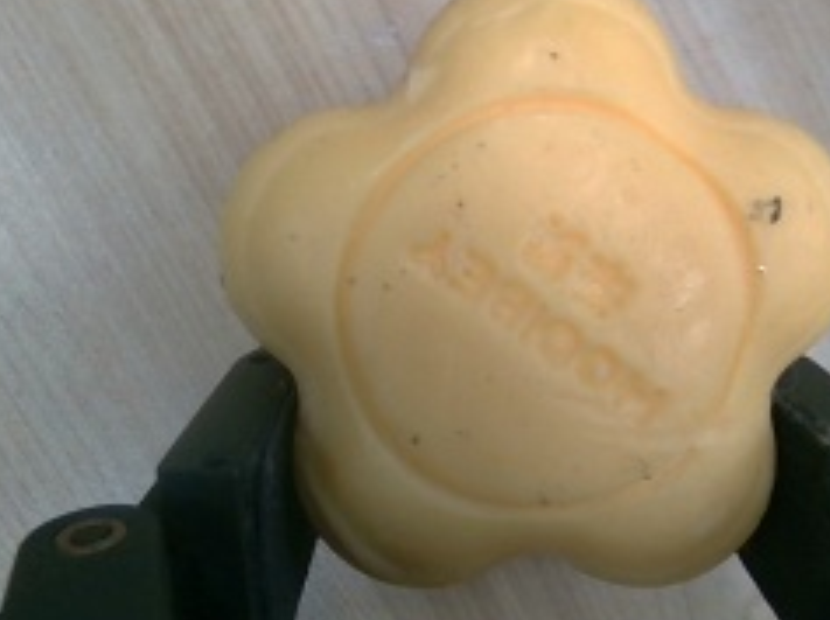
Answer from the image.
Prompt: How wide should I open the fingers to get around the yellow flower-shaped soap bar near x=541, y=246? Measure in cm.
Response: 6.1 cm

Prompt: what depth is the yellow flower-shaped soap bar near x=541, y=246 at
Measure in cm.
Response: 6.7 cm

